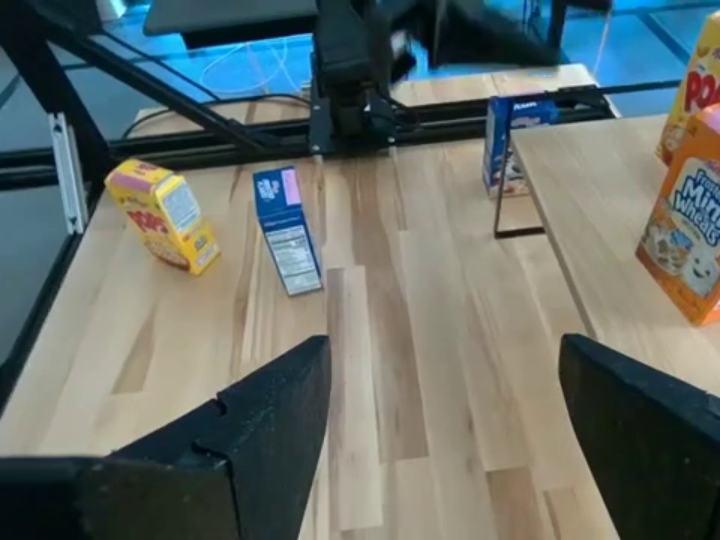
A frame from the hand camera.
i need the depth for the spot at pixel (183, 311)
55.8 cm
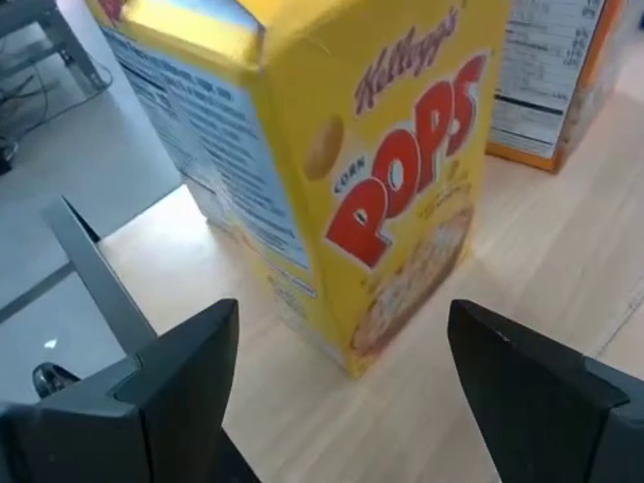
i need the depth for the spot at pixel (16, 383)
139.0 cm
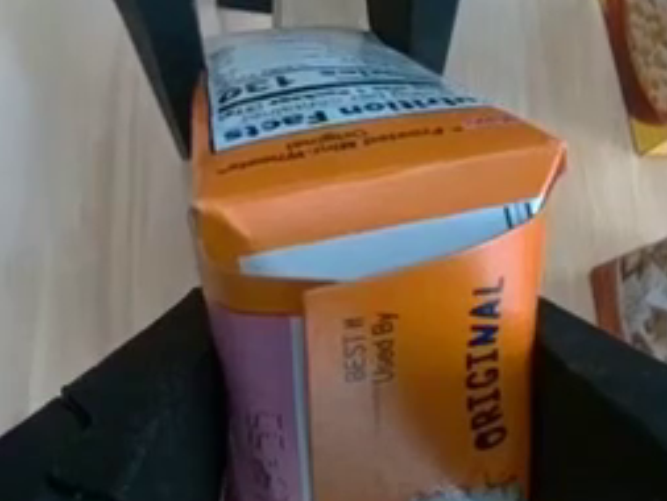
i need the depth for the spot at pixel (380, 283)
8.0 cm
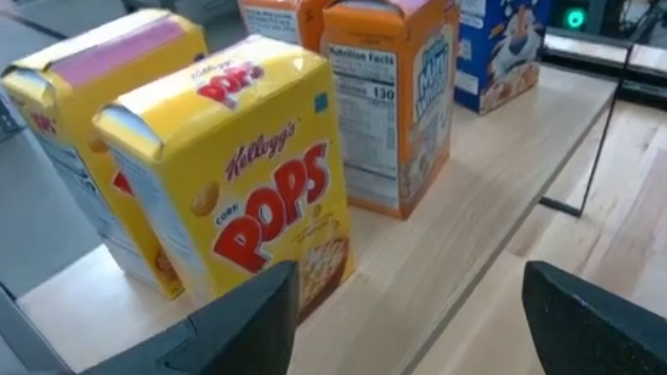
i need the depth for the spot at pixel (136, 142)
14.3 cm
